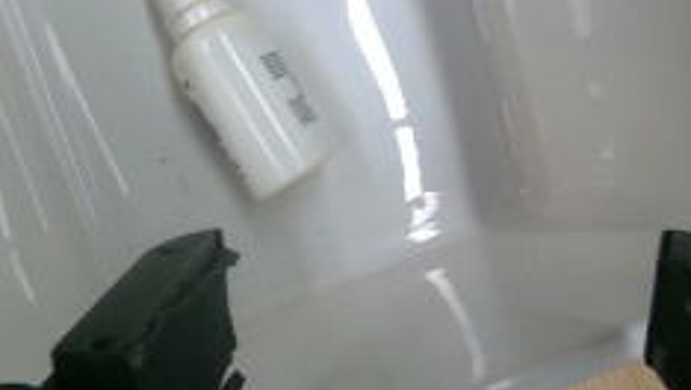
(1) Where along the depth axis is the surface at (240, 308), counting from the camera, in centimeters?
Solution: About 22.4cm
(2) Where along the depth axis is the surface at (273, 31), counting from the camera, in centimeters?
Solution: About 22.7cm
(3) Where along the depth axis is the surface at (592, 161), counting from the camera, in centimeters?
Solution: About 20.2cm
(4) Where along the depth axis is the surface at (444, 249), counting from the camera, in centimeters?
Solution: About 22.9cm
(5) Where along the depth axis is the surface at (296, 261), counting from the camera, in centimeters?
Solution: About 22.7cm
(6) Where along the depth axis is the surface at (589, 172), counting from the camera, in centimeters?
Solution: About 20.6cm
